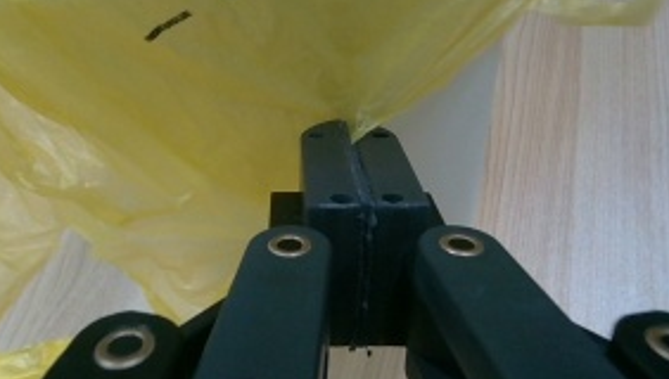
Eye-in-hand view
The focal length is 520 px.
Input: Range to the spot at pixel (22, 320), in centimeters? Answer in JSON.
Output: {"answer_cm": 21.9}
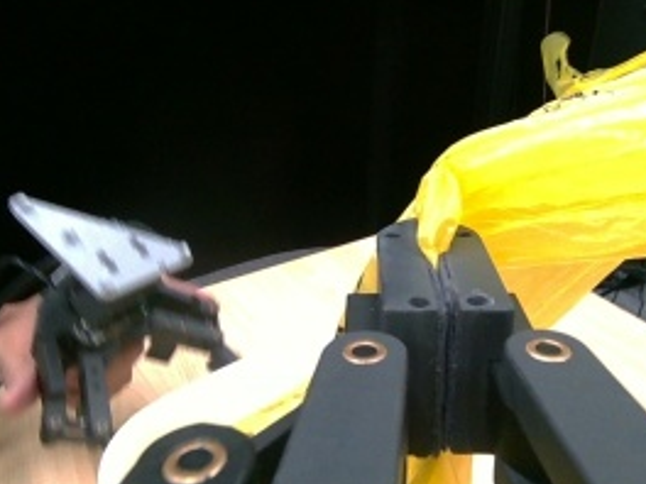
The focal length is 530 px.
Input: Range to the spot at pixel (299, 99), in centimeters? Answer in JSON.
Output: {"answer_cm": 132.7}
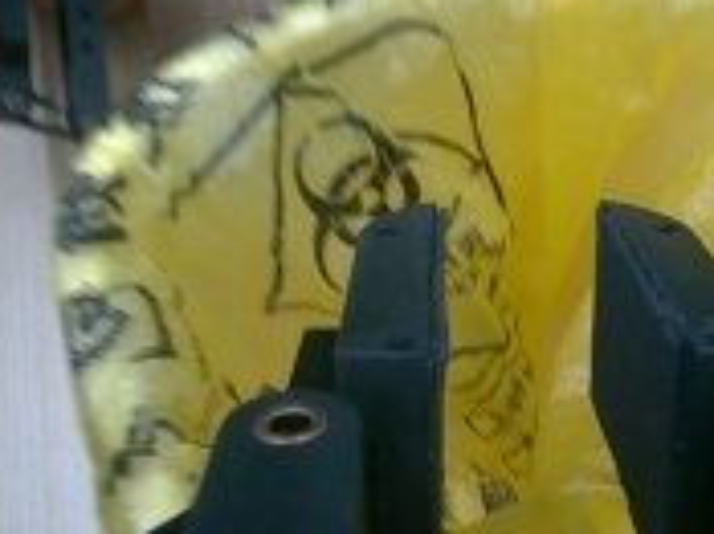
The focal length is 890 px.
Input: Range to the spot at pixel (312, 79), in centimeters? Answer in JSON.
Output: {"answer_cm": 13.8}
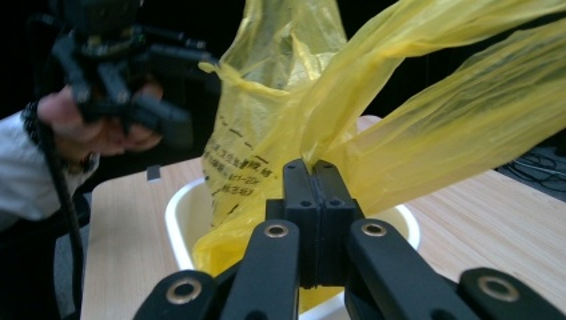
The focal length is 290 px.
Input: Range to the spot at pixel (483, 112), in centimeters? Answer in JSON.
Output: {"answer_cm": 9.4}
